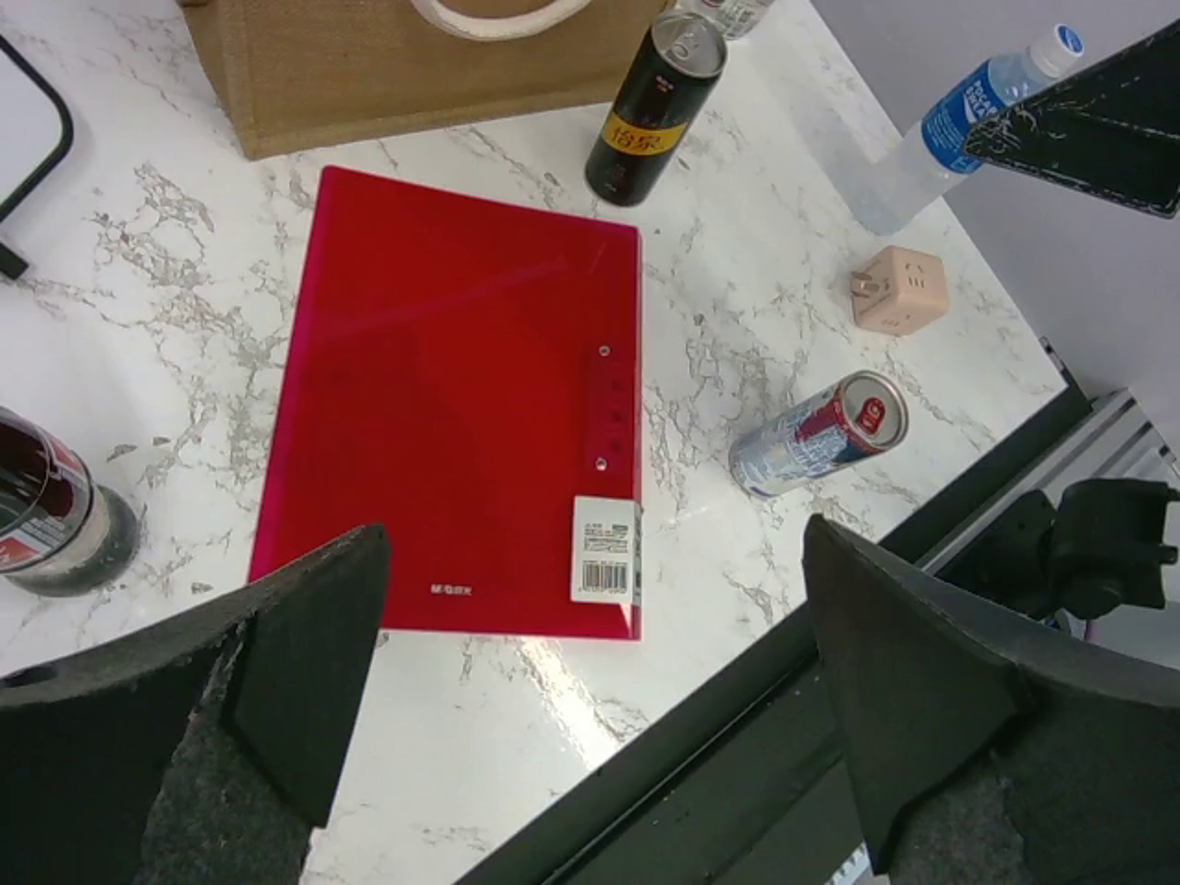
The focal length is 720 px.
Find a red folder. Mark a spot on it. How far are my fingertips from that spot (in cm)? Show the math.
Where the fingertips would meet: at (592, 536), depth ≈ 14.9 cm
Red folder: at (461, 382), depth ≈ 49.2 cm
Ahead = object depth - fingertip depth = 49.2 - 14.9 = 34.3 cm
Right of the fingertips ≈ -9.2 cm
Down from the fingertips ≈ -6.2 cm
Distance = sqrt(ahead^2 + right^2 + down^2) = sqrt(34.3^2 + (-9.2)^2 + (-6.2)^2) = 36.0 cm
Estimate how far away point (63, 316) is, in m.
0.420
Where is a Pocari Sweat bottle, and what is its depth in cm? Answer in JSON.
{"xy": [928, 165], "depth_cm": 61.3}
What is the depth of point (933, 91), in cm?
77.3
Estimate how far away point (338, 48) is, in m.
0.448
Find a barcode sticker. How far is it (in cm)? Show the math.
Pixel: (603, 576)
Edges: (605, 498), (605, 601)
Apparent size = 601 - 498 = 103 px
True size ≈ 6.9 cm
Depth = focal length * true size / apparent size = 720 * 6.9 / 103 = 48.2 cm
